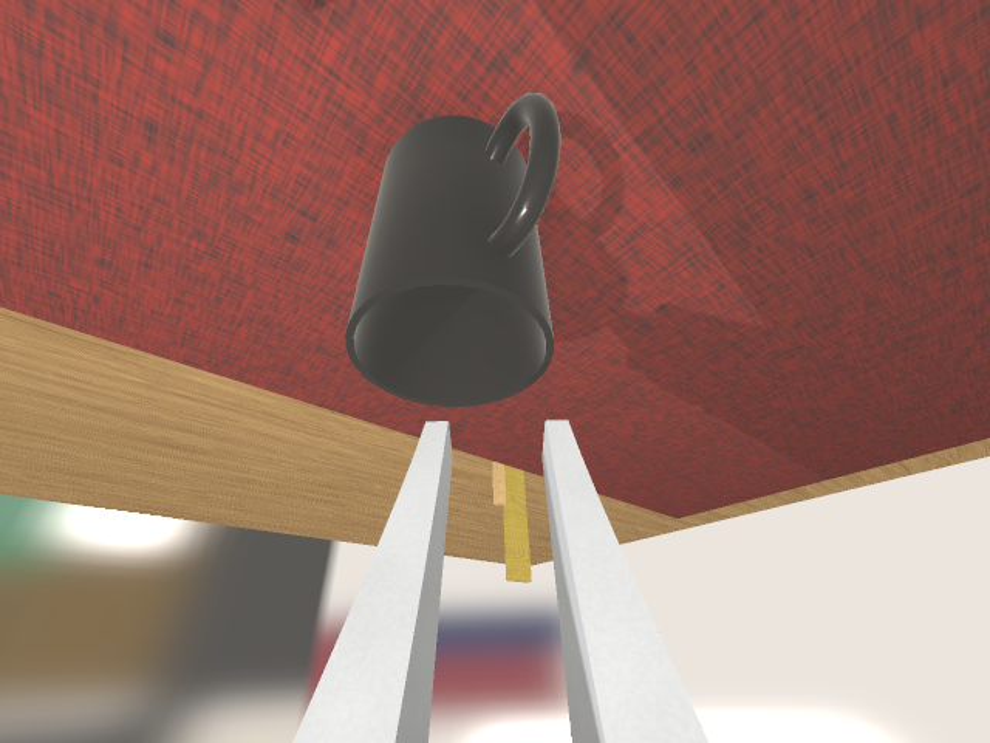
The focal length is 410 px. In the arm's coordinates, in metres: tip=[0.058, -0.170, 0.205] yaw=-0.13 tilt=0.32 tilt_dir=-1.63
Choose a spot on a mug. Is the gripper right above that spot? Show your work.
Mug: pixel (457, 245)
Spot straight below the gripper: (486, 151)
Gap right in the picture ≈ -0.012 m
Gap up in the picture ≈ 0.015 m (measured in the arm's xy plane; from this camera angle, the point appears below the landing spot)
Picture right, in the arm's axes = (cos(yaw), sin(yaw)) = (cos(-0.13), sin(-0.13)) = (0.992, -0.130)
Picture up, in the arm's axes = (-sin(yaw), cos(yaw)) = (0.130, 0.992)
Move = gap right · picture right + gap up · picture up = -0.012 · (0.992, -0.130) + 0.015 · (0.130, 0.992) = (-0.010, 0.016) m
Target = tip + move = (0.058, -0.170) + (-0.010, 0.016) = (0.048, -0.154) m
Length of the move = √((-0.010)² + 0.016²) = 0.019 m
Lined up (within 0.02 m)? 0.019 < 0.02, so yes
